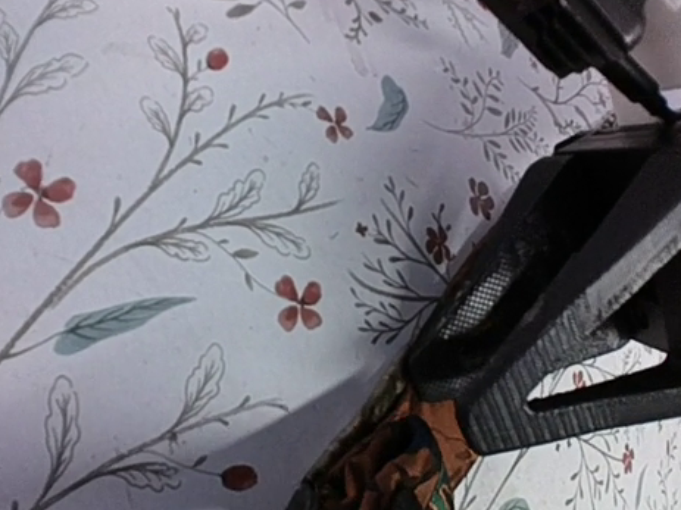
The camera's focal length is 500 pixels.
* **nearer item, pixel (347, 188) vs pixel (469, 66):** pixel (347, 188)
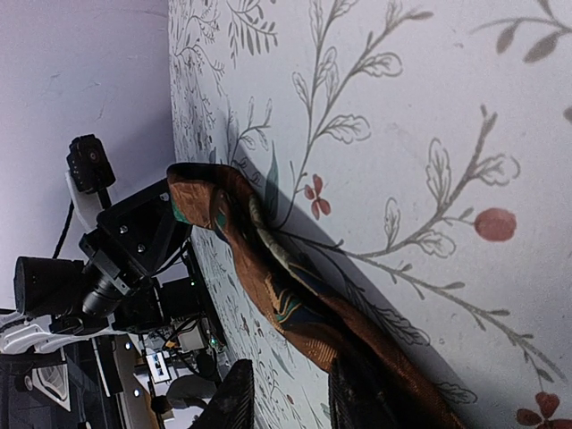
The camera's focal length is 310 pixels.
* **nearer item, pixel (205, 17) vs pixel (258, 298):** pixel (258, 298)
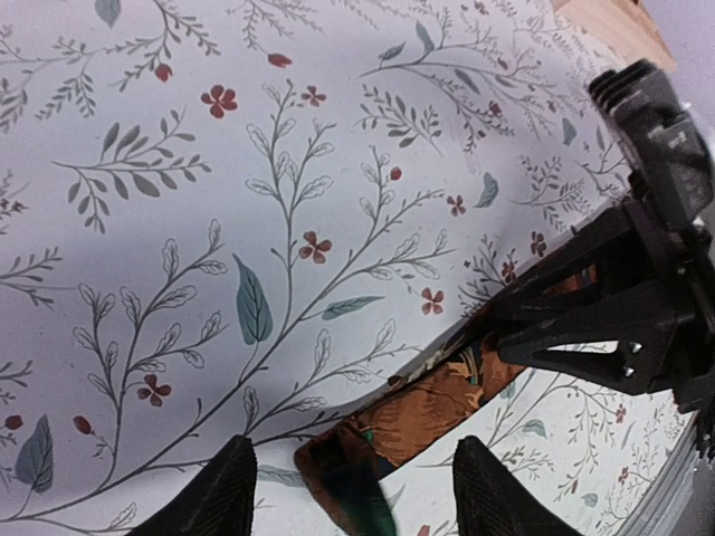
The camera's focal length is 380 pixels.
* **nearer item, pixel (543, 497) vs pixel (255, 144):** pixel (255, 144)
